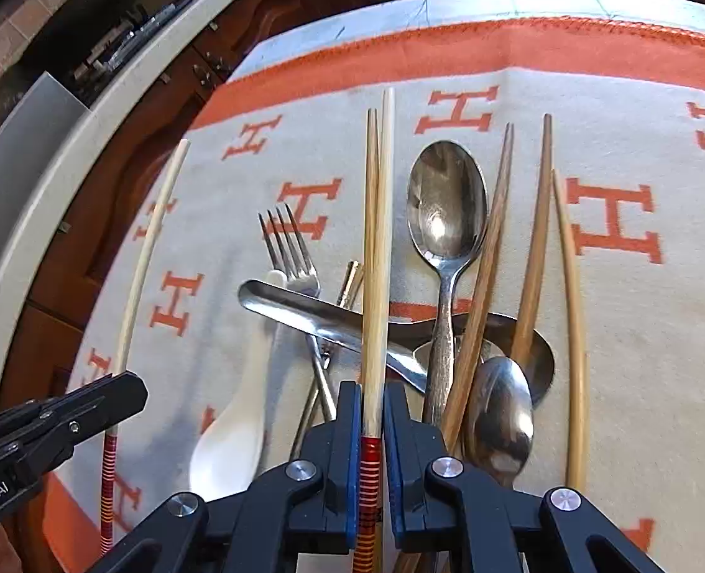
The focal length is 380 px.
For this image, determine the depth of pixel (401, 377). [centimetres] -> 15.6
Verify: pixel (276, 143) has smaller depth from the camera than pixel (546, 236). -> no
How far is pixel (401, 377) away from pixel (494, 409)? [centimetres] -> 4.6
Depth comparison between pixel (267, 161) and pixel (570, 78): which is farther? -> pixel (267, 161)
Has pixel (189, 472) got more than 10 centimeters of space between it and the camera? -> yes
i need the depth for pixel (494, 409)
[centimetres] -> 12.0
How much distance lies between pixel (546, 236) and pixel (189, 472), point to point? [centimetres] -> 22.1
